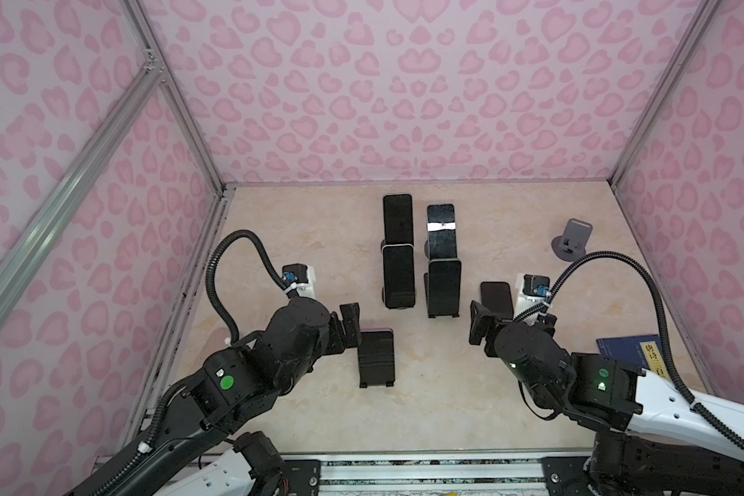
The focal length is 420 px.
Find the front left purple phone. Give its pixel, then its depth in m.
(375, 352), 0.804 m
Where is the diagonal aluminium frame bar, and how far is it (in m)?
(148, 76), 0.892 m
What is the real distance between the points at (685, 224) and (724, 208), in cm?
11.7
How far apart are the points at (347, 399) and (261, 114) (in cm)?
72.4
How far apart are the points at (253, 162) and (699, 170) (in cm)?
113.2
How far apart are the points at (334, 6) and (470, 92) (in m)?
0.38
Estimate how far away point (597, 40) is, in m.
0.95
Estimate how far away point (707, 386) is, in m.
0.91
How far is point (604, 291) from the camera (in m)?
1.01
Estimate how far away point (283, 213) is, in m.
1.17
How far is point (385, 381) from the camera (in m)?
0.85
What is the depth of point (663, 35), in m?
0.94
